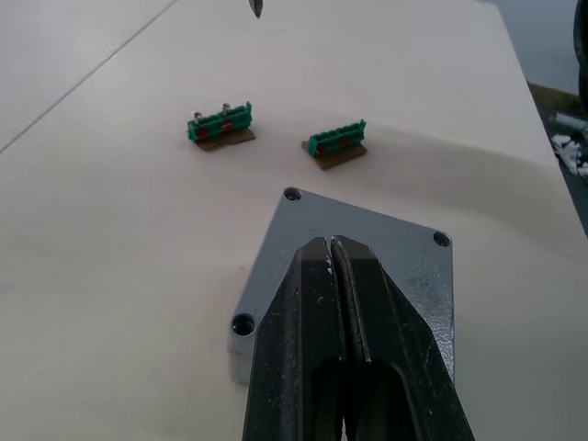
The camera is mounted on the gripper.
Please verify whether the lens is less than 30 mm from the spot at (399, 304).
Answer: no
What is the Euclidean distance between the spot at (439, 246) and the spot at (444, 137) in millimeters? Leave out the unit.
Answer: 166
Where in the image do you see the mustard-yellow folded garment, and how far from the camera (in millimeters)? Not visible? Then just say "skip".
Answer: skip
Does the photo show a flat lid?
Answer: yes
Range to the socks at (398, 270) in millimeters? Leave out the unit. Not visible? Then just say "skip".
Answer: skip
